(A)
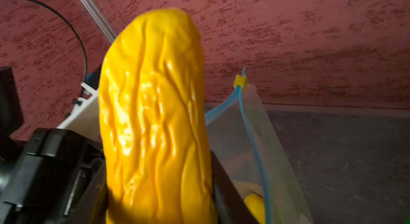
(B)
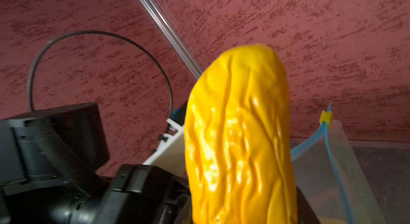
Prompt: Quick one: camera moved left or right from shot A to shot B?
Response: left

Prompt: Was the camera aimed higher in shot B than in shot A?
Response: yes

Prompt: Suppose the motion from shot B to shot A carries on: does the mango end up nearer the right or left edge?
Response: left

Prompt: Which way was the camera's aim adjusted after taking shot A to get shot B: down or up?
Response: up

